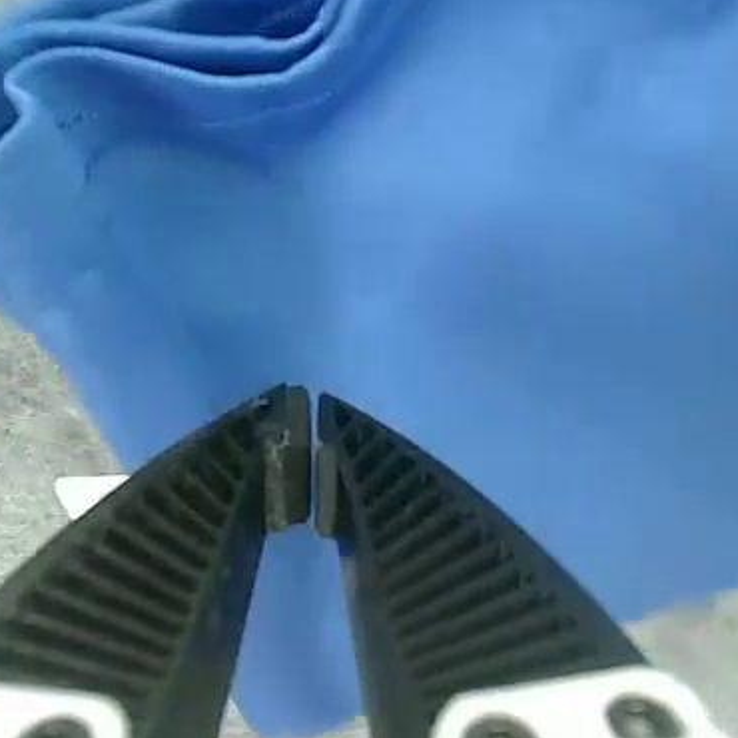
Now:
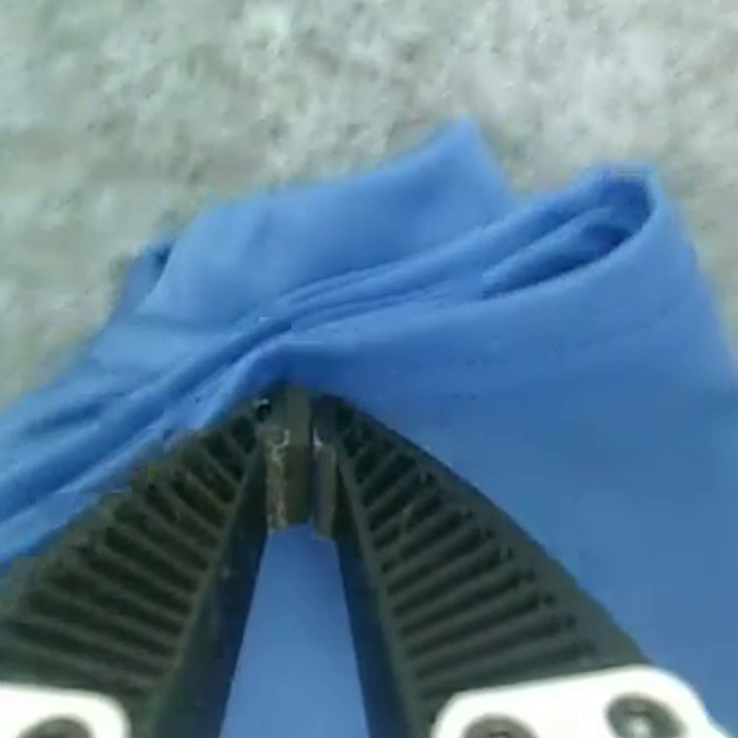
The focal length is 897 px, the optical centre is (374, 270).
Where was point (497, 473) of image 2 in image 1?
[581, 20]
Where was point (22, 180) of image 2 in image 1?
out of view
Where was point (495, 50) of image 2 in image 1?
out of view
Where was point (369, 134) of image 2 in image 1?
out of view
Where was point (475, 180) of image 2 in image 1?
out of view
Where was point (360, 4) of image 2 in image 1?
out of view
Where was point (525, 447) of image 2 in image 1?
out of view
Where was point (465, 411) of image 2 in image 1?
out of view
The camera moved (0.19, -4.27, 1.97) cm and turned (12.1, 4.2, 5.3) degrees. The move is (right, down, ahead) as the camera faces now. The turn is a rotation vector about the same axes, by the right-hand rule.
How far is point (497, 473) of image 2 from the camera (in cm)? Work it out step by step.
In image 1: (581, 20)
Lens distortion: small
With the camera's turn undone = (581, 20) rotated by (-12.1, -4.2, -5.3) degrees = (492, 203)
Parallax in y = 203 - 473 = -270 px
Pixels from centre = 203 - 270 = -67 px
Depth = (focal length · move down - pixels from centre · move ahead) / parallax = (897 · (-4.27) - (-67) · 1.97) / (-270) = (-3830.19 - (-131.99)) / (-270) = -3698.2 / (-270) = 13.7 cm
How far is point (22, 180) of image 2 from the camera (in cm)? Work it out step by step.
In image 1: out of view, so can't triangulate
Depth ≈ 12.8 cm
